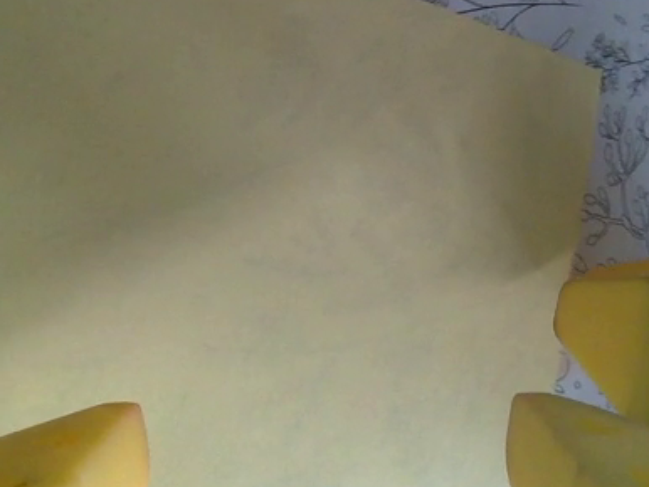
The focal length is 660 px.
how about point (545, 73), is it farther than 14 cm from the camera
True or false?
true
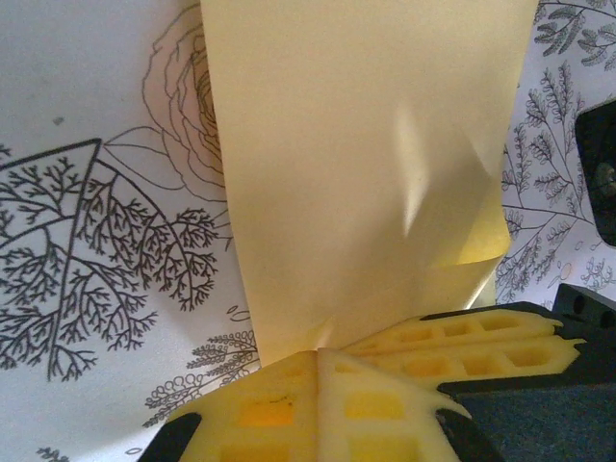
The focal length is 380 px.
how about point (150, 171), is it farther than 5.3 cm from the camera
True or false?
true
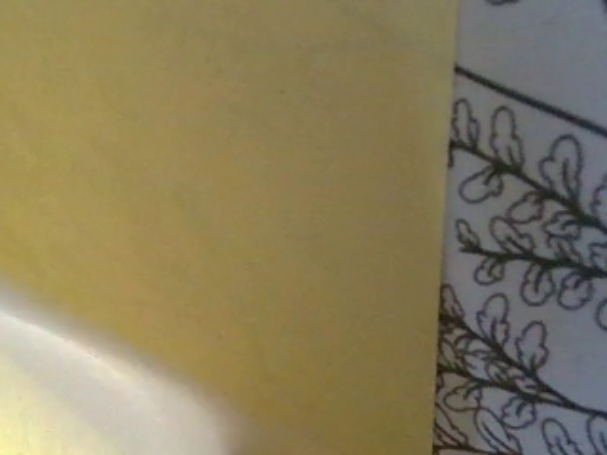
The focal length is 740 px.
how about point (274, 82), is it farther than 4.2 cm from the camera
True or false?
true
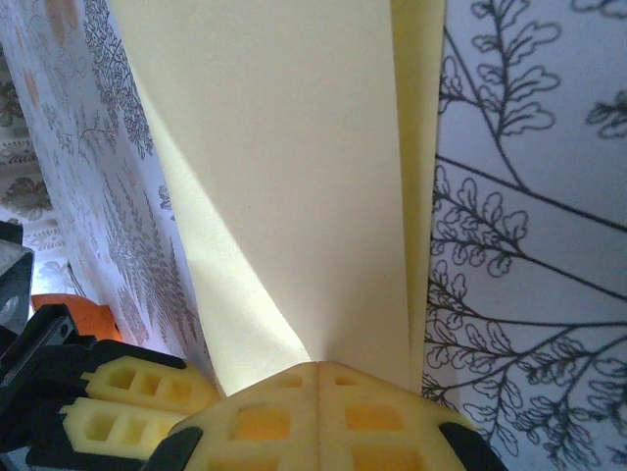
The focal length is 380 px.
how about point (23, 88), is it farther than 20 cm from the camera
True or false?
true
